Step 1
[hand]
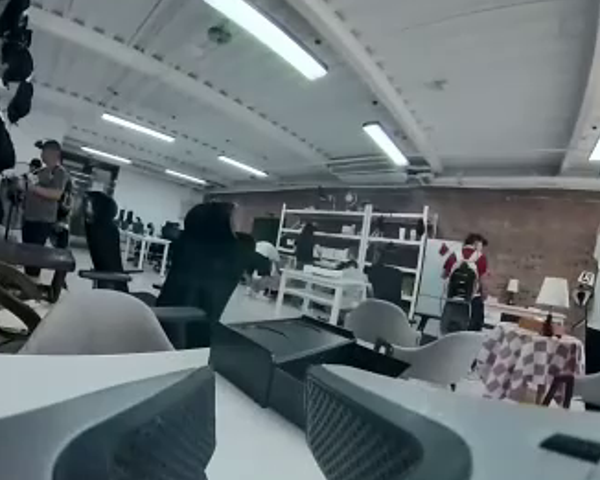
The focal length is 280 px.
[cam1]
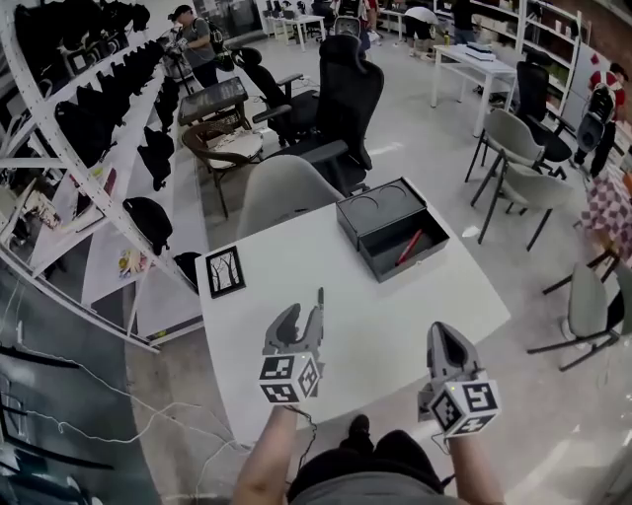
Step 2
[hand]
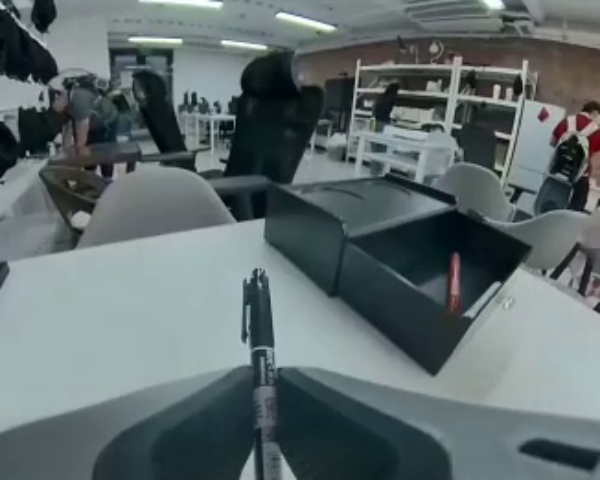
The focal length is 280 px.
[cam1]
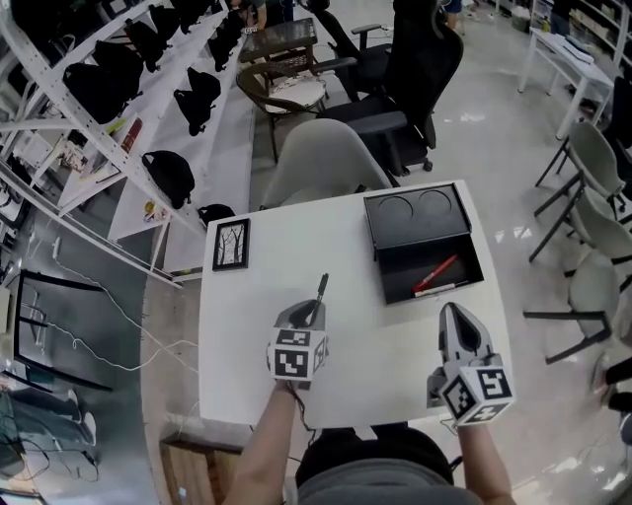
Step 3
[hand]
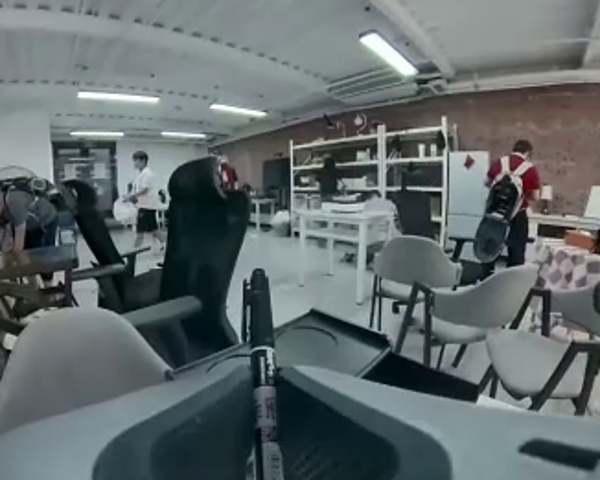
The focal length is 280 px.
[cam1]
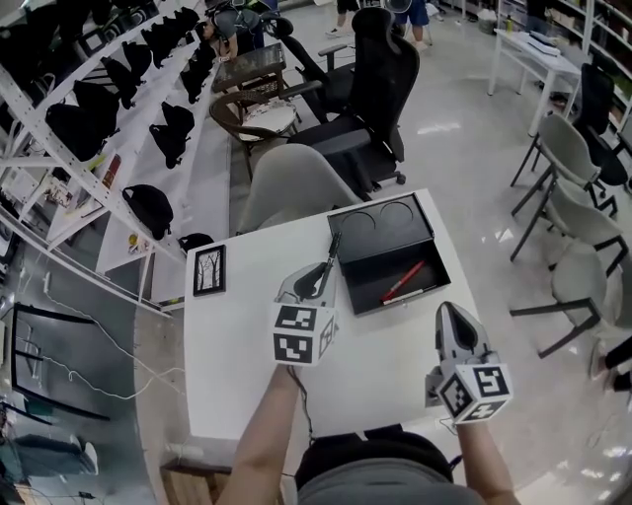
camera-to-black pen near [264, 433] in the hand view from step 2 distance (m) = 0.1
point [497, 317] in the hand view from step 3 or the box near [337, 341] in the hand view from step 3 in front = box near [337, 341] in the hand view from step 3
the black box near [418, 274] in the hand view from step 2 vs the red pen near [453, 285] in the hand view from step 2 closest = red pen
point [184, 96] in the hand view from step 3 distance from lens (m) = 4.1
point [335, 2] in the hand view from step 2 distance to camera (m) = 3.6
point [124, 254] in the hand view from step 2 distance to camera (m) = 0.3
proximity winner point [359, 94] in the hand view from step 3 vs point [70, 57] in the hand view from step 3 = point [70, 57] in the hand view from step 3
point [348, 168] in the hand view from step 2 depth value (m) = 4.6
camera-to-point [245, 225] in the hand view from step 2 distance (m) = 0.4
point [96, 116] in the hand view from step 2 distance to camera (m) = 1.9
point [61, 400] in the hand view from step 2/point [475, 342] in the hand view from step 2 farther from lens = point [475, 342] in the hand view from step 2
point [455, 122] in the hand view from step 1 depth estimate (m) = 3.1
